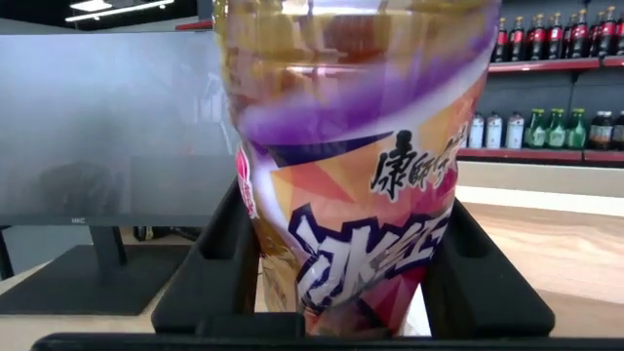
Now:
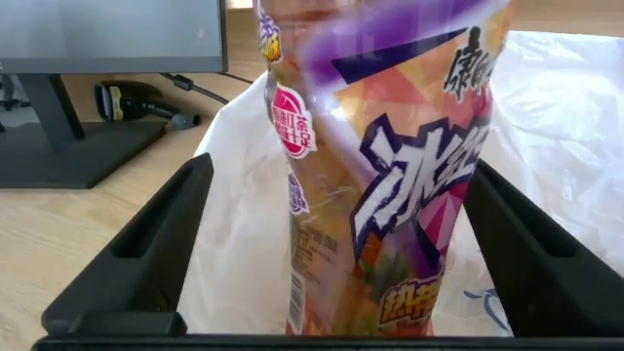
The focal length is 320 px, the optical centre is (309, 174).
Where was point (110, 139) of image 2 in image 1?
[147, 265]
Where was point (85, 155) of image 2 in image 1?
[130, 282]
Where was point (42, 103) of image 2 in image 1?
[100, 239]
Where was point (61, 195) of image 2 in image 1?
[116, 322]
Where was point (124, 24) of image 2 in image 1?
[173, 193]
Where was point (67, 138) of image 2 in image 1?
[114, 264]
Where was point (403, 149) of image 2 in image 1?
moved
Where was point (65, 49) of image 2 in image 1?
[129, 208]
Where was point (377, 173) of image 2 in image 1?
moved
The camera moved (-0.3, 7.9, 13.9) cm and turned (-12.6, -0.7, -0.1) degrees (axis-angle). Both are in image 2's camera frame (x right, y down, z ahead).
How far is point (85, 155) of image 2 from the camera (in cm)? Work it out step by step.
In image 1: (130, 282)
Lens distortion: small
Without the rotation = (130, 282) rotated by (12.6, 0.7, 0.1) degrees = (143, 207)
Shift in x = 143 - 85 = 58 px
Pixels from centre = 143 - 309 = -166 px
Depth = (focal length * move right - pixels from centre * move ahead) / shift = (320 * (-0.3) - (-166) * 13.9) / 58 = (-96 - (-2307.4)) / 58 = 2211.4 / 58 = 38.1 cm
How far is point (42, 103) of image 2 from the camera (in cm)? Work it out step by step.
In image 1: (100, 239)
Lens distortion: small
Without the rotation = (100, 239) rotated by (12.6, 0.7, 0.1) degrees = (110, 167)
Shift in x = 110 - 42 = 68 px
Pixels from centre = 110 - 309 = -199 px
Depth = (focal length * move right - pixels from centre * move ahead) / shift = (320 * (-0.3) - (-199) * 13.9) / 68 = (-96 - (-2766.1)) / 68 = 2670.1 / 68 = 39.3 cm
